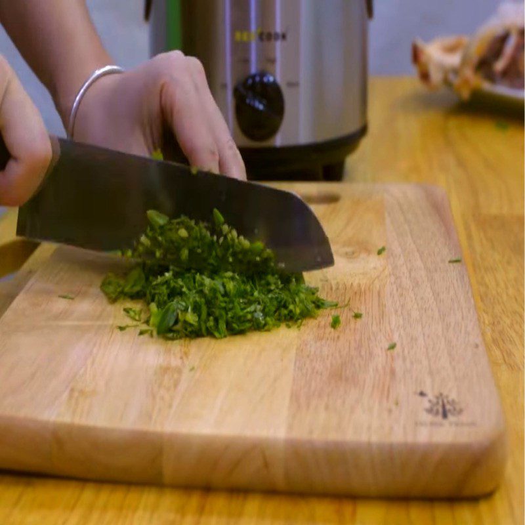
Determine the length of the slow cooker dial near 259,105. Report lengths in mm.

48 mm

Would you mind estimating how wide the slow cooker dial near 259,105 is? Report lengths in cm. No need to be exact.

3 cm

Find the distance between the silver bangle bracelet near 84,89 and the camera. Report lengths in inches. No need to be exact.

33 in

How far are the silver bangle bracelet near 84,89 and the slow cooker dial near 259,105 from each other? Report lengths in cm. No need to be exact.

14 cm

